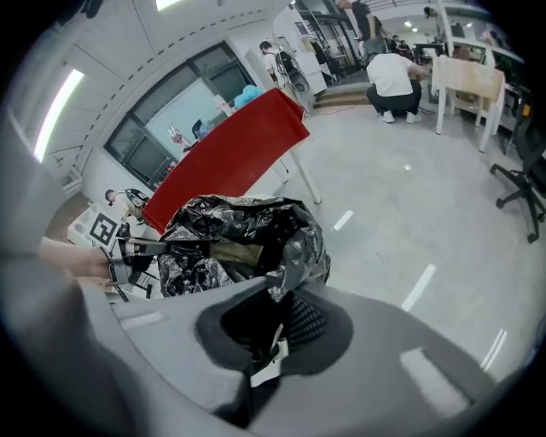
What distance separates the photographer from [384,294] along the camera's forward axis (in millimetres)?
455

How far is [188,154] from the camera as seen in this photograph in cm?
42.6

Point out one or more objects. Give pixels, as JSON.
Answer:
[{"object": "floor", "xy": [409, 214]}]

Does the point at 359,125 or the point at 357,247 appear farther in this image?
the point at 359,125

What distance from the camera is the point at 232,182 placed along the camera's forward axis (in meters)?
0.562

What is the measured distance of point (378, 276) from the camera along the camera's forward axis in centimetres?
51.5

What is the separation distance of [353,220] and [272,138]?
68.0 centimetres

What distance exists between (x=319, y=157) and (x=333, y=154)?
0.503 feet

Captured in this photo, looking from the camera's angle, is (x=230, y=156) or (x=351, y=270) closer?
(x=230, y=156)

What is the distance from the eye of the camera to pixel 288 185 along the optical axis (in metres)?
1.301

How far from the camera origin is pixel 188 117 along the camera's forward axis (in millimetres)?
2107

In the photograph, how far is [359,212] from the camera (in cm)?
75.9

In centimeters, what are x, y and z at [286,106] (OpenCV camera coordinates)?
(4.9, -49.0, 47.7)

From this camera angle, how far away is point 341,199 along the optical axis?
893 millimetres

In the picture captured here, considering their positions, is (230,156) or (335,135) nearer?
(230,156)

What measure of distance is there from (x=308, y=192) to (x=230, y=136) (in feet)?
2.655

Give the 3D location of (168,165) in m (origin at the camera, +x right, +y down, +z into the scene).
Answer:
(-2.457, -1.150, 2.351)

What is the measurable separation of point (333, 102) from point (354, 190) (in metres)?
2.565
